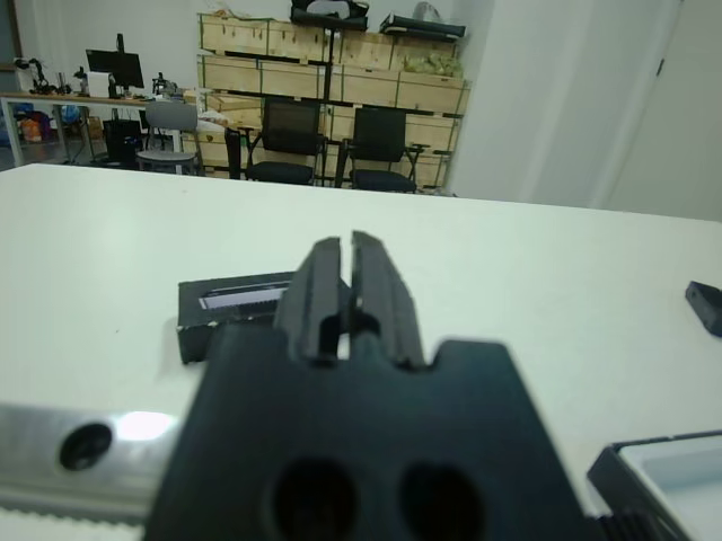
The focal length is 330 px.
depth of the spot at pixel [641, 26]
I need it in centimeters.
194.2 cm

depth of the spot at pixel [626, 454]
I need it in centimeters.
13.5 cm

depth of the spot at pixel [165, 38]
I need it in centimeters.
316.8 cm

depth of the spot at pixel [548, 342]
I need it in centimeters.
24.3 cm

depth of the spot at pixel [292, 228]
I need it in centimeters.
40.4 cm

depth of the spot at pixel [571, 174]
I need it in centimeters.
231.8 cm

